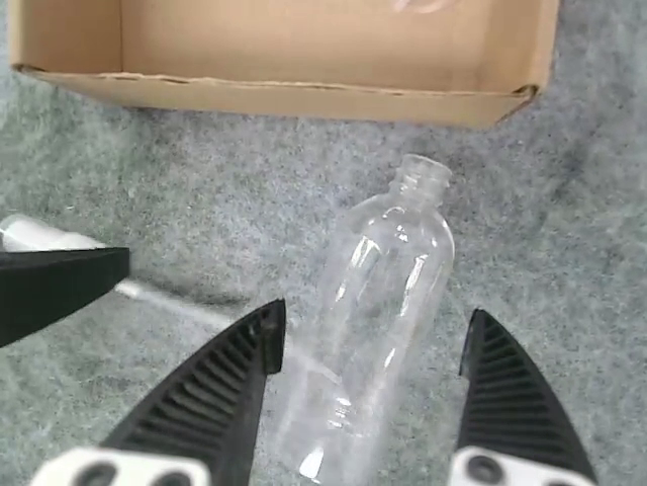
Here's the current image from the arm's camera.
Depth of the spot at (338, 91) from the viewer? About 130 mm
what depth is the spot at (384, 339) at About 180 mm
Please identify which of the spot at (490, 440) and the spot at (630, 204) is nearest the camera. The spot at (490, 440)
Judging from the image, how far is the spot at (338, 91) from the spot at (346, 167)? About 51 mm
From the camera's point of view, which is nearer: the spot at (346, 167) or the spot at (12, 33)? The spot at (12, 33)
